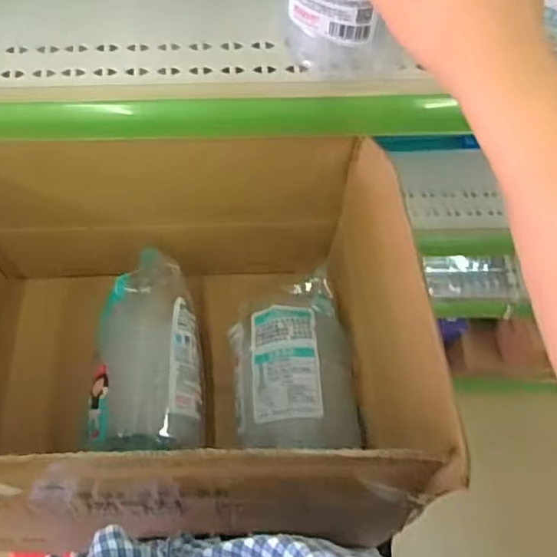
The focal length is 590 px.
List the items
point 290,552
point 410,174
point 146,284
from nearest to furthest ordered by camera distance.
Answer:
point 290,552, point 410,174, point 146,284

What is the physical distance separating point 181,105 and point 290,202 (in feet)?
0.59

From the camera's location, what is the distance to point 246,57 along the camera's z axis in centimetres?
44.6

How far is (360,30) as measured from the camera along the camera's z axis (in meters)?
0.39

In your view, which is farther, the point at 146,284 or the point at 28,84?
the point at 146,284

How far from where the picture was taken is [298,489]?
44.5 cm

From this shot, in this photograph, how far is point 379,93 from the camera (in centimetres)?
45.6

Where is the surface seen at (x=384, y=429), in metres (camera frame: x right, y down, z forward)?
(0.085, 0.123, 0.534)

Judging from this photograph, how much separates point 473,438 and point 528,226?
27.11 inches

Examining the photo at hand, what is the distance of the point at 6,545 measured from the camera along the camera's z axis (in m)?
0.51

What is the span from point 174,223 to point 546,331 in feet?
1.26

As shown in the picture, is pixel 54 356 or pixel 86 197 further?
pixel 54 356

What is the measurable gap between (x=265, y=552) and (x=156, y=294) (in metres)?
0.34

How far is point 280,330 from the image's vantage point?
58.8cm

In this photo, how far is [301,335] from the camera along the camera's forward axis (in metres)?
0.58

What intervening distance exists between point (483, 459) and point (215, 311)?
47.7cm

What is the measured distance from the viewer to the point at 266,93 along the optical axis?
454 mm

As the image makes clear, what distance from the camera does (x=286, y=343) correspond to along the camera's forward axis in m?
0.58

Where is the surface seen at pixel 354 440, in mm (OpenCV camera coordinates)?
(65, 146, 584)

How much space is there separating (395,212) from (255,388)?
21.6 centimetres

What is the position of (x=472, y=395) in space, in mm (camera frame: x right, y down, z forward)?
(282, 168, 969)

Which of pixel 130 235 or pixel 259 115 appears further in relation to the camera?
pixel 130 235

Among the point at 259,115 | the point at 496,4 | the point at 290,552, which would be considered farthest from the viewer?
the point at 259,115
